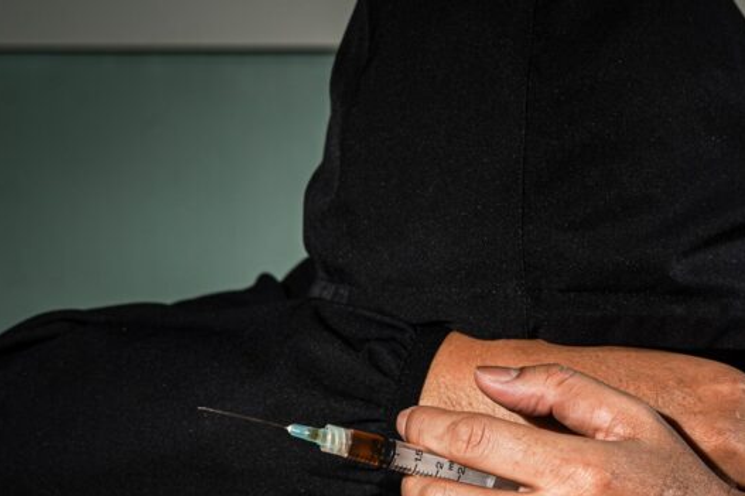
- longest side of the syringe needle at x=242, y=417: 3.7 cm
- the syringe needle at x=242, y=417 z distance from camera: 78.3 cm
- depth to the syringe at x=382, y=451: 73.5 cm
